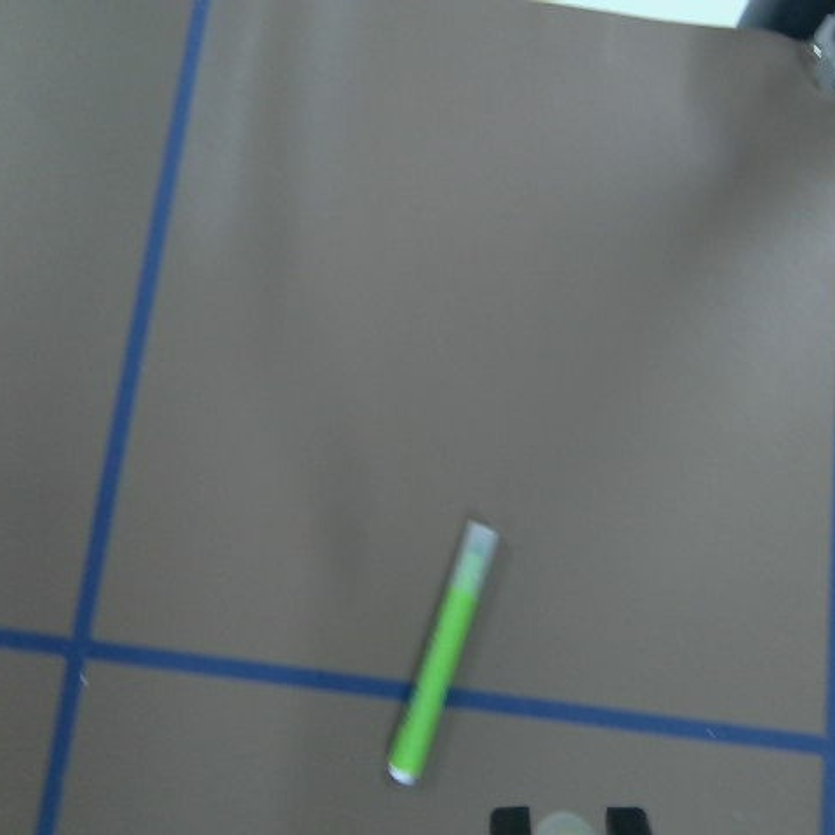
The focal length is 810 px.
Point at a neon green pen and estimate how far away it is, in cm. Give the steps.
Location: (480, 540)
Endpoints: (400, 781), (484, 525)
Size in pixels = sqrt((484 - 400)**2 + (781 - 525)**2) = 269 px
True size ~ 13.6 cm
Distance = focal length * true size / size in pixels = 810 * 13.6 / 269 = 41.0 cm
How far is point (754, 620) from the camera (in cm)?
44.1
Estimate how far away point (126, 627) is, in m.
0.42
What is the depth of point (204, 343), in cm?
44.7
